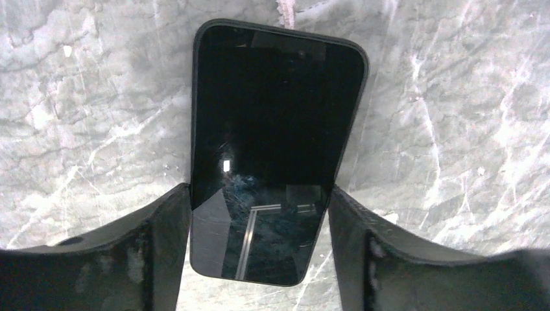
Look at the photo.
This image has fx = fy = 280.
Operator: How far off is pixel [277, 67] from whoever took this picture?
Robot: 11.5 centimeters from the camera.
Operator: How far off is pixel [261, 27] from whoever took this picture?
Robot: 10.9 centimeters from the camera.
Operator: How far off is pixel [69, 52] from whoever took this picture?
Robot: 12.0 centimeters from the camera.
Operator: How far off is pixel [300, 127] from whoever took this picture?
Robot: 12.6 centimeters from the camera.
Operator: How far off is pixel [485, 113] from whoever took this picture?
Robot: 13.0 centimeters from the camera.
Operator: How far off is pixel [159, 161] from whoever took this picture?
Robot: 14.5 centimeters from the camera.
